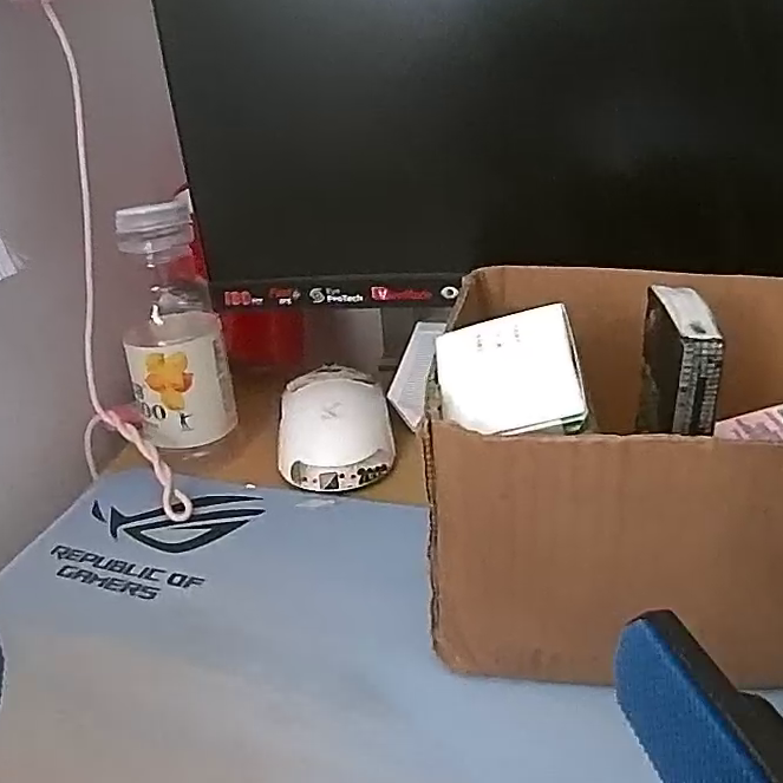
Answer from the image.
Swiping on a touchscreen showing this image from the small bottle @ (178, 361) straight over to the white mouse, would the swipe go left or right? right
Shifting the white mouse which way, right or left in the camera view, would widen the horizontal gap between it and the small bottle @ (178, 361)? right
